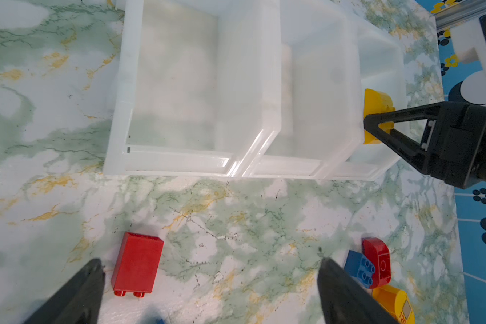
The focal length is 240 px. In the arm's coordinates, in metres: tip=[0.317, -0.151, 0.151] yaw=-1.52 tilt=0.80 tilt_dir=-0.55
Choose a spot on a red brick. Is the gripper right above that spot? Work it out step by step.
Red brick: at (137, 265)
Where the gripper would land: (126, 219)
Gap right in the picture ≈ 0.006 m
Gap up in the picture ≈ -0.032 m
Picture right, in the arm's axes = (cos(yaw), sin(yaw)) = (cos(-1.52), sin(-1.52)) = (0.051, -0.999)
Picture up, in the arm's axes = (-sin(yaw), cos(yaw)) = (0.999, 0.051)
Move = gap right * picture right + gap up * picture up = 0.006 * (0.051, -0.999) + (-0.032) * (0.999, 0.051) = (-0.032, -0.008) m
Target = tip + move = (0.317, -0.151) + (-0.032, -0.008) = (0.285, -0.159) m
Distance to move = sqrt((-0.032)^2 + (-0.008)^2) = 0.033 m
Lined up (within 0.02 m)? 0.033 >= 0.02, so no
